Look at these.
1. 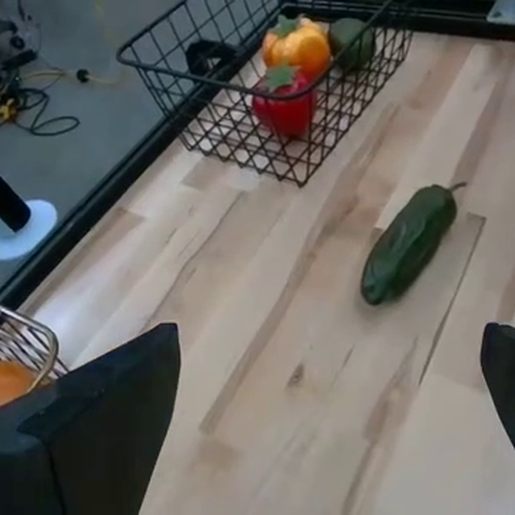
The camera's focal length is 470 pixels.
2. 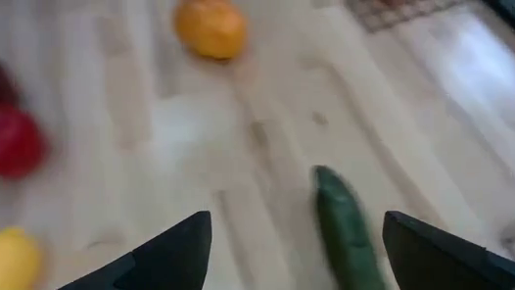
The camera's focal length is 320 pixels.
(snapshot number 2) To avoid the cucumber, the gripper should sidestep left.
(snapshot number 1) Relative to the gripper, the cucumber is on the right.
